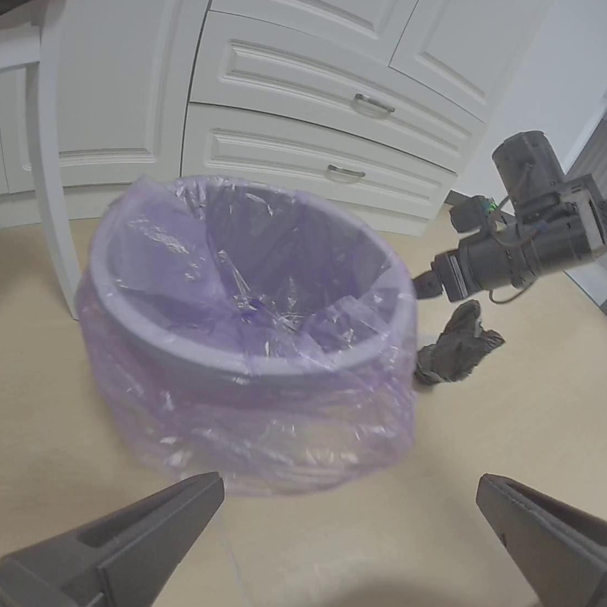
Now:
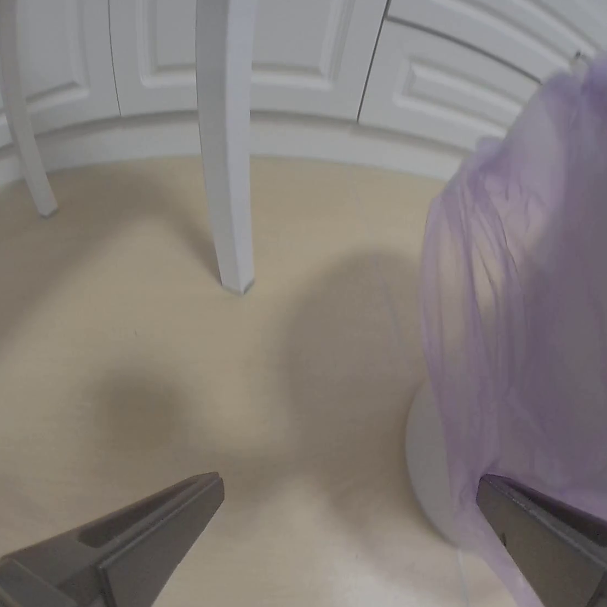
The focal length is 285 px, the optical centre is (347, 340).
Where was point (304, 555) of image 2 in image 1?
[105, 463]
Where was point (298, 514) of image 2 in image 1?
[103, 440]
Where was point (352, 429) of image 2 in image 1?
hidden
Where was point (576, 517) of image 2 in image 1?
on the gripper
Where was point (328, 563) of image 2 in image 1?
[118, 468]
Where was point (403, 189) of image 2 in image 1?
hidden
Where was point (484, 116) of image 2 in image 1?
[281, 163]
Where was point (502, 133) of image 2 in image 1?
[301, 173]
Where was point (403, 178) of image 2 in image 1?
hidden
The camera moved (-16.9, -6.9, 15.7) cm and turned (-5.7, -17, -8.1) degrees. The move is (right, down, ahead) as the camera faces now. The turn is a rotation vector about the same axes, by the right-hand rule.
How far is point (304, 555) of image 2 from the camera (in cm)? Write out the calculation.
In image 1: (105, 463)
Lens distortion: too large to triangulate
Estimated depth ≈ 16.1 cm
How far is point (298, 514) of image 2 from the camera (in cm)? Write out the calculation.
In image 1: (103, 440)
Lens distortion: too large to triangulate
Estimated depth ≈ 17.5 cm
